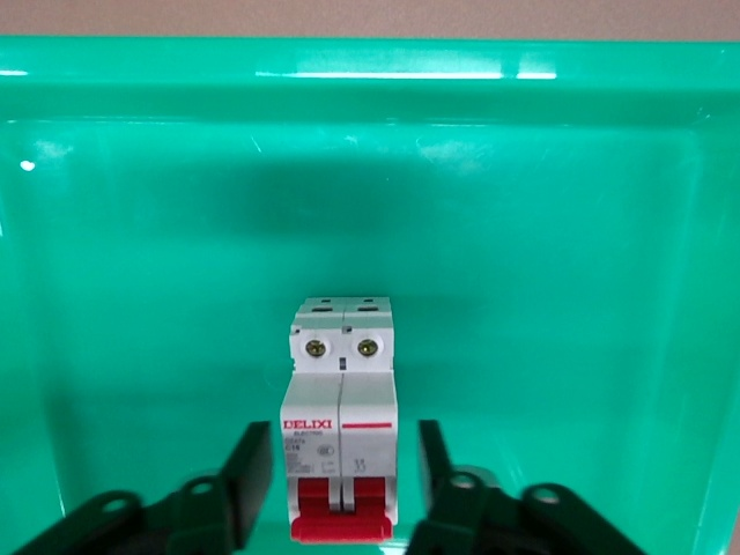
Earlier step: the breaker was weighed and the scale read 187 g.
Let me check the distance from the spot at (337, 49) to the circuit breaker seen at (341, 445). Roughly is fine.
~126 millimetres
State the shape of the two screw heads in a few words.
Small and round
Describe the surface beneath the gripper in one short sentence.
It is the smooth, shiny inside of a green plastic tray.
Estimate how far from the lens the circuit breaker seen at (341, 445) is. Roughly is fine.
~135 millimetres
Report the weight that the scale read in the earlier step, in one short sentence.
The scale read 187 g.
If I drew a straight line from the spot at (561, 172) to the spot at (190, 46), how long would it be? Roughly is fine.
~143 millimetres
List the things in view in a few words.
Circuit breaker, green tray, black gripper fingers
